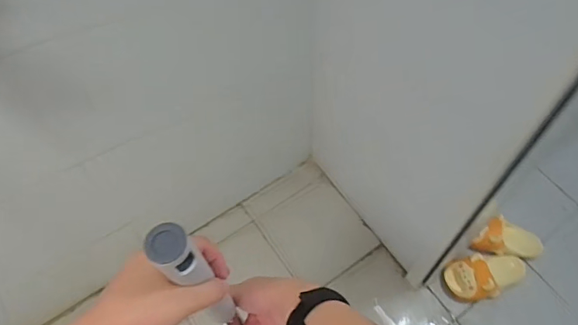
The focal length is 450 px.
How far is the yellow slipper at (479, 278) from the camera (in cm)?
131.3
